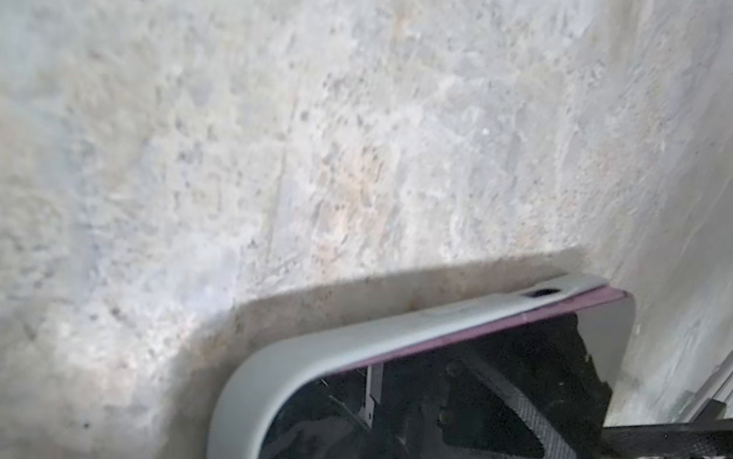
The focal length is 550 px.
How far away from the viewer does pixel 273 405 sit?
7.6cm

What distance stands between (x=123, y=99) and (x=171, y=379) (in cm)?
3.6

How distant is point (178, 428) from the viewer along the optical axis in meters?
0.077

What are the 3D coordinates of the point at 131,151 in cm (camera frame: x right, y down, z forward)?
(-2.9, -0.9, 6.6)

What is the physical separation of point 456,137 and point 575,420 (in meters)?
0.091

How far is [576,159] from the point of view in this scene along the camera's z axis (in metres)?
0.168

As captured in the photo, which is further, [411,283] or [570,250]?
[570,250]

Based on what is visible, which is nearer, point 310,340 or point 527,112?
point 310,340

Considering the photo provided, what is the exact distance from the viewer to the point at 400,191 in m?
0.110

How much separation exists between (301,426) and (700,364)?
39.0 centimetres

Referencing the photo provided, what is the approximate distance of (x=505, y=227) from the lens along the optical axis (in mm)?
145

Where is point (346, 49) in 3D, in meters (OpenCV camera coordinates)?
(-0.004, -0.025, 0.092)

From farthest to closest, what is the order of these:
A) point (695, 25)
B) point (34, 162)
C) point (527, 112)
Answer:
point (695, 25)
point (527, 112)
point (34, 162)

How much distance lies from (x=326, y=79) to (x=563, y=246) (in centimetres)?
10.9

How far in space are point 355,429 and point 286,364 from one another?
0.019m

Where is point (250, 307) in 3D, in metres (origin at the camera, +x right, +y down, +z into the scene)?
(-0.019, 0.012, 0.085)

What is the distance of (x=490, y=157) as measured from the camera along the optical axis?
133 millimetres

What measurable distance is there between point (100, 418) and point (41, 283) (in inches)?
0.77

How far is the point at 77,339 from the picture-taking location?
0.208ft

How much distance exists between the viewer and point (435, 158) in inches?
4.58

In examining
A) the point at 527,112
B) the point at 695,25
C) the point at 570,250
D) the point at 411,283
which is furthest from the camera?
the point at 695,25

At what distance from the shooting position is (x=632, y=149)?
20.0cm

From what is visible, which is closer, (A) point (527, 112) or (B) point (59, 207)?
(B) point (59, 207)
